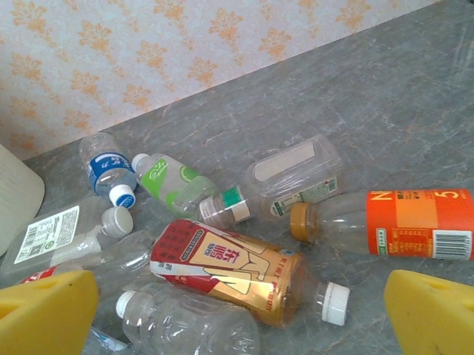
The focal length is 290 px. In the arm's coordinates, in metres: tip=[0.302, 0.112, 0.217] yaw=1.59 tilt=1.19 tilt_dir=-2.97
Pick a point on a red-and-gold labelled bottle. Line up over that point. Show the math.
Red-and-gold labelled bottle: pixel (229, 268)
Spot straight below the gripper: below the image
Error right in the image ≈ -0.061 m
Error up in the image ≈ 0.066 m
Image right, in the arm's axes = (cos(yaw), sin(yaw)) = (cos(1.59), sin(1.59)) = (-0.019, 1.000)
Image up, in the arm's axes = (-sin(yaw), cos(yaw)) = (-1.000, -0.019)
Move = error right * image right + error up * image up = -0.061 * (-0.019, 1.000) + 0.066 * (-1.000, -0.019) = (-0.065, -0.062) m
Goal = tip + move = (0.302, 0.112) + (-0.065, -0.062) = (0.237, 0.050) m
Distance to move = sqrt((-0.065)^2 + (-0.062)^2) = 0.090 m
Lined up to begin with (within 0.02 m)? 0.090 >= 0.02, so no
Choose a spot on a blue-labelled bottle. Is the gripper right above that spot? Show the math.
Blue-labelled bottle: pixel (109, 167)
Spot straight below the gripper: below the image
Error right in the image ≈ -0.248 m
Error up in the image ≈ 0.240 m
Image right, in the arm's axes = (cos(yaw), sin(yaw)) = (cos(1.59), sin(1.59)) = (-0.019, 1.000)
Image up, in the arm's axes = (-sin(yaw), cos(yaw)) = (-1.000, -0.019)
Move = error right * image right + error up * image up = -0.248 * (-0.019, 1.000) + 0.240 * (-1.000, -0.019) = (-0.235, -0.253) m
Goal = tip + move = (0.302, 0.112) + (-0.235, -0.253) = (0.067, -0.141) m
Distance to move = sqrt((-0.235)^2 + (-0.253)^2) = 0.345 m
Lined up (within 0.02 m)? 0.345 >= 0.02, so no
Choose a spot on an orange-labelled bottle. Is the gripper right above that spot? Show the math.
Orange-labelled bottle: pixel (404, 222)
Spot straight below the gripper: below the image
Error right in the image ≈ 0.086 m
Error up in the image ≈ 0.088 m
Image right, in the arm's axes = (cos(yaw), sin(yaw)) = (cos(1.59), sin(1.59)) = (-0.019, 1.000)
Image up, in the arm's axes = (-sin(yaw), cos(yaw)) = (-1.000, -0.019)
Move = error right * image right + error up * image up = 0.086 * (-0.019, 1.000) + 0.088 * (-1.000, -0.019) = (-0.090, 0.084) m
Goal = tip + move = (0.302, 0.112) + (-0.090, 0.084) = (0.212, 0.196) m
Distance to move = sqrt((-0.090)^2 + 0.084^2) = 0.123 m
Lined up (within 0.02 m)? 0.123 >= 0.02, so no
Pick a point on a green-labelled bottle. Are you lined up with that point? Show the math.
Green-labelled bottle: pixel (172, 181)
Spot straight below the gripper: below the image
Error right in the image ≈ -0.139 m
Error up in the image ≈ 0.187 m
Image right, in the arm's axes = (cos(yaw), sin(yaw)) = (cos(1.59), sin(1.59)) = (-0.019, 1.000)
Image up, in the arm's axes = (-sin(yaw), cos(yaw)) = (-1.000, -0.019)
Move = error right * image right + error up * image up = -0.139 * (-0.019, 1.000) + 0.187 * (-1.000, -0.019) = (-0.184, -0.143) m
Goal = tip + move = (0.302, 0.112) + (-0.184, -0.143) = (0.118, -0.031) m
Distance to move = sqrt((-0.184)^2 + (-0.143)^2) = 0.233 m
Lined up (within 0.02 m)? 0.233 >= 0.02, so no
